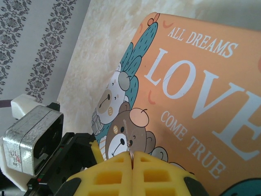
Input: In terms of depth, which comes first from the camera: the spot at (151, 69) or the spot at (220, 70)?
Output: The closer one is the spot at (220, 70).
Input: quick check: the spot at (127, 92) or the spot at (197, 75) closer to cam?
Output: The spot at (197, 75) is closest.
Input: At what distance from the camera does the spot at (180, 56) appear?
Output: About 10.0cm.
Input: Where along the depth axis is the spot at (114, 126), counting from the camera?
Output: Around 13.9cm.
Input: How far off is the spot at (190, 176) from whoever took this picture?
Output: It's roughly 6.4cm from the lens.
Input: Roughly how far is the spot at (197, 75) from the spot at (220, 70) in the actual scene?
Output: 1.2cm
